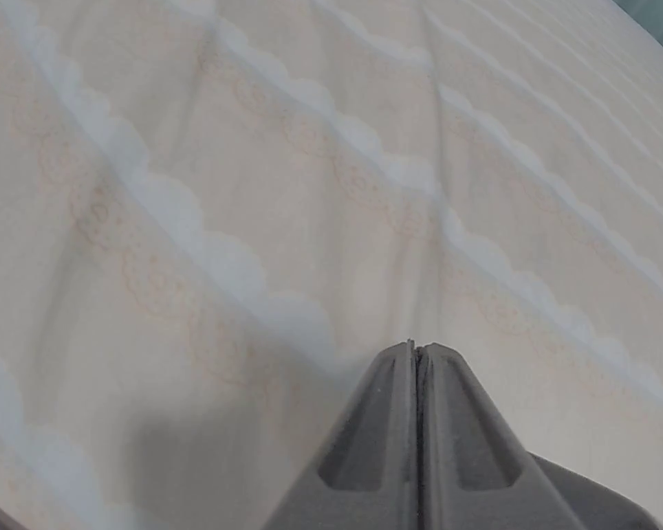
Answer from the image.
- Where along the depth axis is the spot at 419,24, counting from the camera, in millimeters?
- 202 mm
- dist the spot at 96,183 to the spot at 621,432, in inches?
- 9.2 in
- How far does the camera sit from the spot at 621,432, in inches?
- 5.1 in
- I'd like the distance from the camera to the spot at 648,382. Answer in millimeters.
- 142 mm
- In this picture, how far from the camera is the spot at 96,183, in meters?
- 0.113 m
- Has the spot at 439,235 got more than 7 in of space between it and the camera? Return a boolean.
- false
